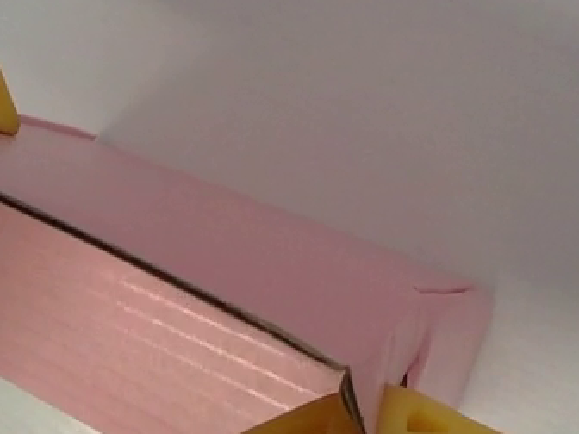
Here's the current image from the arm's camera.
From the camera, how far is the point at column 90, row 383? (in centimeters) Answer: Roughly 11.1 cm.
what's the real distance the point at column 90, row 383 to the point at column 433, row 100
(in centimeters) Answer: Roughly 13.6 cm.
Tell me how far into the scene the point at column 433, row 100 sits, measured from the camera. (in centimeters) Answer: Roughly 20.5 cm.
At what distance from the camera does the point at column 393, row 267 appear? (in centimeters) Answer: Roughly 19.6 cm.
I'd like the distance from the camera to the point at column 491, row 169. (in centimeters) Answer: Roughly 19.7 cm.
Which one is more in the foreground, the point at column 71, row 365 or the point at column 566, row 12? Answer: The point at column 71, row 365.
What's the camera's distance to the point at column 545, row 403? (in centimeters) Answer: Roughly 18.2 cm.
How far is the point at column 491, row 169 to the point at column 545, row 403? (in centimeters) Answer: Roughly 6.8 cm.
